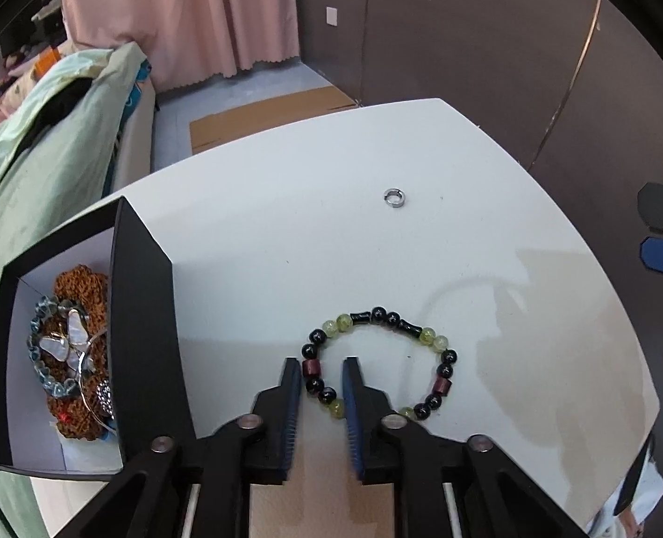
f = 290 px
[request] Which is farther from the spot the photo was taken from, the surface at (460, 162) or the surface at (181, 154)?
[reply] the surface at (181, 154)
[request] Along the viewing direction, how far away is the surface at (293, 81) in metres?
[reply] 1.196 m
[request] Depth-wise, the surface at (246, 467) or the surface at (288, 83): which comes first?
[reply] the surface at (246, 467)
